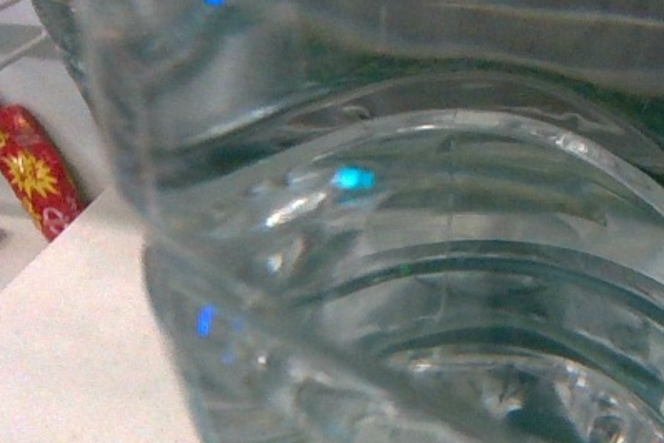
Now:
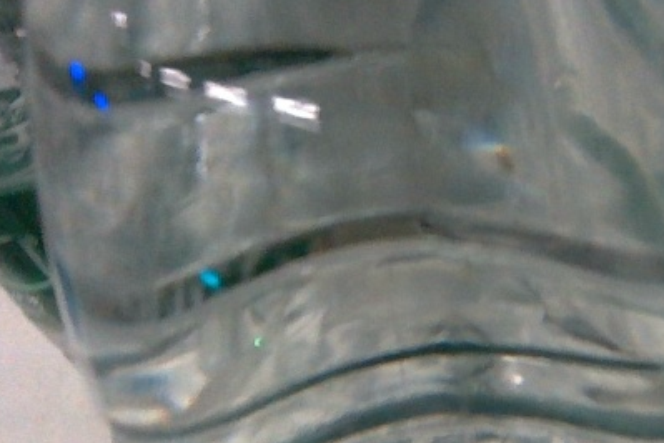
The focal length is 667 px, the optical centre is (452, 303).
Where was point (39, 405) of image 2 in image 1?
[157, 338]
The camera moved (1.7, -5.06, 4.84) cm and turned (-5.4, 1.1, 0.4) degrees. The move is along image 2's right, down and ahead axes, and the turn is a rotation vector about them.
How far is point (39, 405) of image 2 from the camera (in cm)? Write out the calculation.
Match in image 1: (157, 338)
Lens distortion: small
With the camera's turn undone = (157, 338) rotated by (5.4, -1.1, -0.4) degrees = (142, 277)
Disparity in y = 277 − 405 = -128 px
Pixels from centre = 277 − 303 = -26 px
Depth = (focal length × move down − pixels from centre × move ahead) / disparity = (667 × (-5.06) − (-26) × 4.84) / (-128) = (-3375.02 − (-125.84)) / (-128) = -3249.18 / (-128) = 25.4 cm
